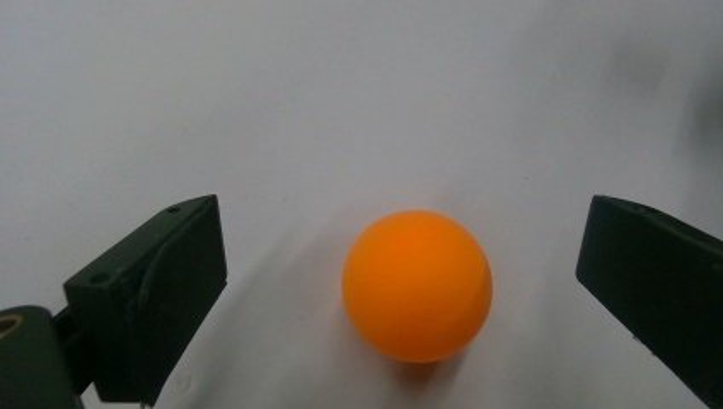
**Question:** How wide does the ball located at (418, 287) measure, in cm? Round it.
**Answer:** 4 cm

